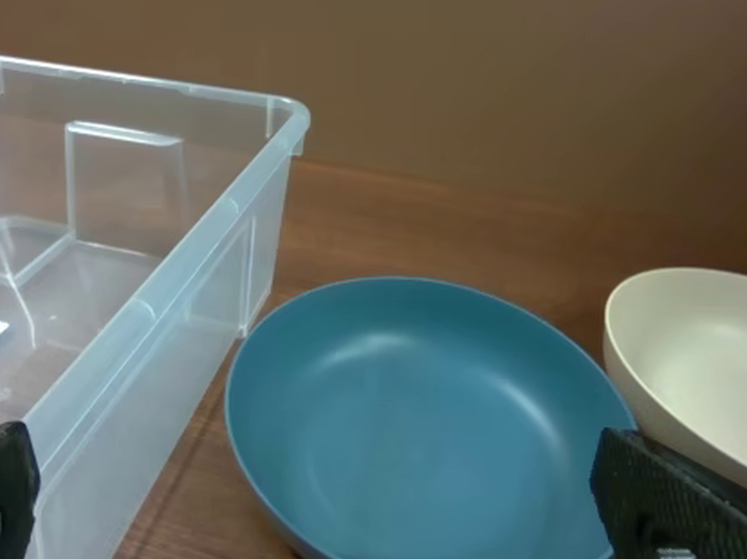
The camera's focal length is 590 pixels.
Q: how far from the blue bowl at (428, 413) are the gripper tips right now
Report lengths in cm. A rough figure will do.
A: 26
Q: Give the straight-line distance between the container at (175, 278) and the tool tip. Report lengths in cm. A rough figure will do.
A: 13
